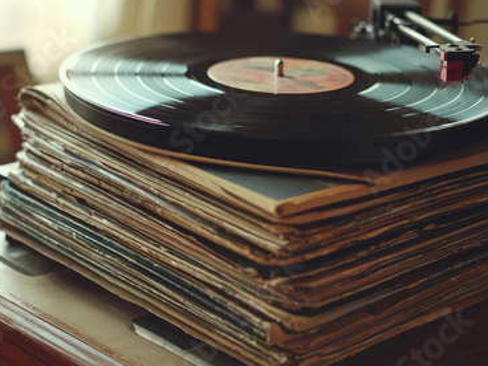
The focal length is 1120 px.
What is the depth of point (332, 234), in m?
0.632
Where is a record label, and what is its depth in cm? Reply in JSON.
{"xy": [283, 82], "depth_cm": 77.2}
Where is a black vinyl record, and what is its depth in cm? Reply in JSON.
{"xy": [283, 105], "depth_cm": 70.9}
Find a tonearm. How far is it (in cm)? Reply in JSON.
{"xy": [414, 32], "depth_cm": 81.4}
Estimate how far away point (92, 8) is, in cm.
132.9
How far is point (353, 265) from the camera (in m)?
0.652
